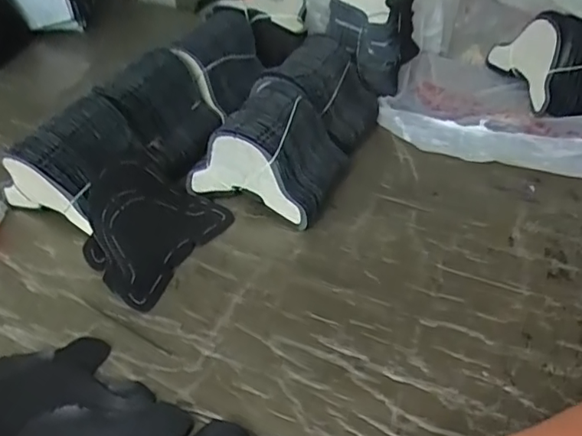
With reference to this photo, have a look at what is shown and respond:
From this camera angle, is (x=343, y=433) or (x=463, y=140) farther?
(x=463, y=140)

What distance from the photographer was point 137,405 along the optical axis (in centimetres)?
39.0

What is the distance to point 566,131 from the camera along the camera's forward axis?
612 mm

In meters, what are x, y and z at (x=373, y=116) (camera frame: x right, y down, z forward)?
(0.095, -0.117, 0.637)

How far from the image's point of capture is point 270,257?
1.634ft

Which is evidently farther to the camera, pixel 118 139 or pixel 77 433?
pixel 118 139

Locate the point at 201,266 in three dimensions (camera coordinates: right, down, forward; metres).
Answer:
(-0.080, 0.043, 0.493)

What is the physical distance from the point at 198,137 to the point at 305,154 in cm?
12.9

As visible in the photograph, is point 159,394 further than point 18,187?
No

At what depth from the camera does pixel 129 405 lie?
389 millimetres

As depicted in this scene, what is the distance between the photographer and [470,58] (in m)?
0.854

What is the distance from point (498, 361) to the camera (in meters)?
0.409

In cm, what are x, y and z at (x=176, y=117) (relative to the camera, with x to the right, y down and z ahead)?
(-11.9, -10.5, 57.7)

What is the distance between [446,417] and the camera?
14.90 inches

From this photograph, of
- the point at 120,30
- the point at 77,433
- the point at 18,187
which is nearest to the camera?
the point at 77,433

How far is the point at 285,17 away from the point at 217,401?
463 millimetres

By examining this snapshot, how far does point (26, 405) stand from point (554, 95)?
594mm

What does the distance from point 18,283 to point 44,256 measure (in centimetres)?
3.4

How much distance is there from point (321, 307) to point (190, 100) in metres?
0.276

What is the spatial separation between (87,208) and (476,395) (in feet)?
1.172

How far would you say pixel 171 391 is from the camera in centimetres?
40.4

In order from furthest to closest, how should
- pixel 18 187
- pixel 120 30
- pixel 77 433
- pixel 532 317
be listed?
pixel 120 30, pixel 18 187, pixel 532 317, pixel 77 433

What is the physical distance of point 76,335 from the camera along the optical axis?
441 millimetres
